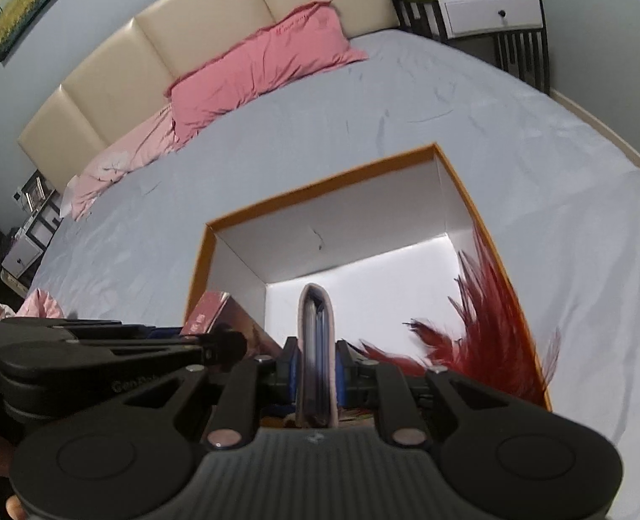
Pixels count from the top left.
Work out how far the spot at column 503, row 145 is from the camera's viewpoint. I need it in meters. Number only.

0.322

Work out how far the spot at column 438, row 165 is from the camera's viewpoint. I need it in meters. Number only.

0.213

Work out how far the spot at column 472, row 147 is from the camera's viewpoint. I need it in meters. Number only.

0.339

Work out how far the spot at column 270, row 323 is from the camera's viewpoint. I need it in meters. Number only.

0.294

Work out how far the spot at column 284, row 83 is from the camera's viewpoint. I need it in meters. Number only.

0.738

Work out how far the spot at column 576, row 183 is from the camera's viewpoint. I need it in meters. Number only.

0.251

